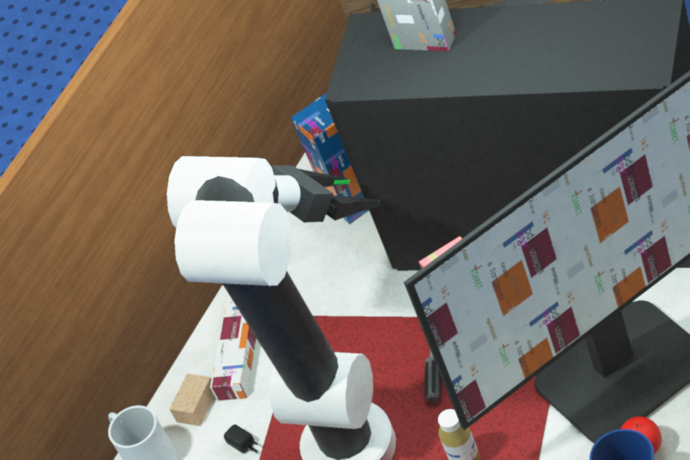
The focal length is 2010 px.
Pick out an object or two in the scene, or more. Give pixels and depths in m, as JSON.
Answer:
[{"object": "bottle", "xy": [456, 438], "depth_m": 2.831}, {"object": "mug", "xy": [139, 435], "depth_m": 3.058}]

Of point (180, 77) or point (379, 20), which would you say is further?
point (180, 77)

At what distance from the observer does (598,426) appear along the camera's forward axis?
112.55 inches

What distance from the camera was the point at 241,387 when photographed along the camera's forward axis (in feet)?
10.064

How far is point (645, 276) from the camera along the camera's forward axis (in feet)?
9.246

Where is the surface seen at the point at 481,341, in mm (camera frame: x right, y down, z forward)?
(181, 149, 2683)

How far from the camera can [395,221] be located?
307.4cm

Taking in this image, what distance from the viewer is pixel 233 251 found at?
8.232 feet

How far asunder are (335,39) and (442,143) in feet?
2.484

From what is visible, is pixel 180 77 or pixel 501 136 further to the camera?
pixel 180 77

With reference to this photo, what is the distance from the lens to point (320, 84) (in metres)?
3.605

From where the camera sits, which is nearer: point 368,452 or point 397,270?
point 368,452

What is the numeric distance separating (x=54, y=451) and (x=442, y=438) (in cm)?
65.0

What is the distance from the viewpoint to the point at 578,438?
2870 mm

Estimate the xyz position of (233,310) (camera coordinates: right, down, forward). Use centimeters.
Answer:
(-17.4, 12.7, 316.0)

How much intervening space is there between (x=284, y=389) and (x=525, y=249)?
42.0 cm

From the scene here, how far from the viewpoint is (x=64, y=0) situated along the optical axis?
522.5 centimetres

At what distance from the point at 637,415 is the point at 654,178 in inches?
14.20
